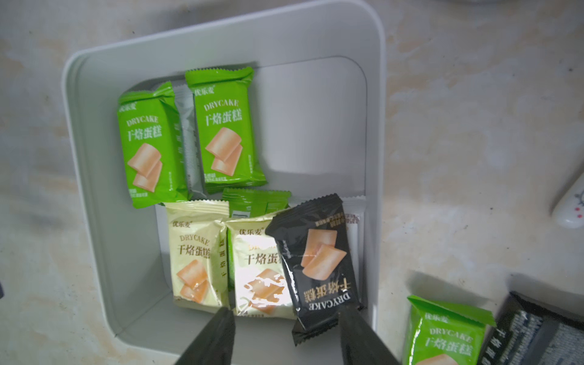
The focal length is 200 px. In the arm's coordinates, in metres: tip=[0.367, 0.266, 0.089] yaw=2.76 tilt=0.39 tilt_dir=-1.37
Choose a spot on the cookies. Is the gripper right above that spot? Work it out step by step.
Cookies: pixel (221, 126)
Where the gripper would land: (302, 267)
Offset right in the picture ≈ -0.061 m
Offset up in the picture ≈ 0.084 m
Picture right, in the arm's axes = (cos(yaw), sin(yaw)) = (cos(2.76), sin(2.76)) = (-0.928, 0.372)
Picture up, in the arm's axes = (-sin(yaw), cos(yaw)) = (-0.372, -0.928)
Move = offset right × picture right + offset up × picture up = -0.061 × (-0.928, 0.372) + 0.084 × (-0.372, -0.928) = (0.025, -0.101) m
Target = tip + move = (0.367, 0.266) + (0.025, -0.101) = (0.392, 0.165) m
Length of the move = √(0.025² + (-0.101)²) = 0.104 m
Lined up (within 0.02 m)? 0.104 ≥ 0.02, so no
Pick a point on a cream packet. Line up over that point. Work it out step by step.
Cream packet: pixel (262, 268)
Where the gripper would land: (302, 267)
Offset right in the picture ≈ -0.028 m
Offset up in the picture ≈ -0.006 m
Picture right, in the arm's axes = (cos(yaw), sin(yaw)) = (cos(2.76), sin(2.76)) = (-0.928, 0.372)
Picture up, in the arm's axes = (-sin(yaw), cos(yaw)) = (-0.372, -0.928)
Move = offset right × picture right + offset up × picture up = -0.028 × (-0.928, 0.372) + (-0.006) × (-0.372, -0.928) = (0.028, -0.005) m
Target = tip + move = (0.367, 0.266) + (0.028, -0.005) = (0.395, 0.261) m
Length of the move = √(0.028² + (-0.005)²) = 0.028 m
Lined up to begin with (within 0.02 m)? 0.028 ≥ 0.02, so no
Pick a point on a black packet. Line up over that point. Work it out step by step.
Black packet: pixel (319, 252)
Where the gripper would land: (302, 267)
Offset right in the picture ≈ 0.010 m
Offset up in the picture ≈ 0.009 m
Picture right, in the arm's axes = (cos(yaw), sin(yaw)) = (cos(2.76), sin(2.76)) = (-0.928, 0.372)
Picture up, in the arm's axes = (-sin(yaw), cos(yaw)) = (-0.372, -0.928)
Move = offset right × picture right + offset up × picture up = 0.010 × (-0.928, 0.372) + 0.009 × (-0.372, -0.928) = (-0.013, -0.005) m
Target = tip + move = (0.367, 0.266) + (-0.013, -0.005) = (0.354, 0.261) m
Length of the move = √((-0.013)² + (-0.005)²) = 0.014 m
Lined up to begin with (within 0.02 m)? 0.014 < 0.02, so yes
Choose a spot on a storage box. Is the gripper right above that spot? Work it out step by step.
Storage box: pixel (91, 190)
Where the gripper would land: (302, 267)
Offset right in the picture ≈ -0.141 m
Offset up in the picture ≈ 0.043 m
Picture right, in the arm's axes = (cos(yaw), sin(yaw)) = (cos(2.76), sin(2.76)) = (-0.928, 0.372)
Picture up, in the arm's axes = (-sin(yaw), cos(yaw)) = (-0.372, -0.928)
Move = offset right × picture right + offset up × picture up = -0.141 × (-0.928, 0.372) + 0.043 × (-0.372, -0.928) = (0.115, -0.092) m
Target = tip + move = (0.367, 0.266) + (0.115, -0.092) = (0.482, 0.174) m
Length of the move = √(0.115² + (-0.092)²) = 0.147 m
Lined up (within 0.02 m)? 0.147 ≥ 0.02, so no
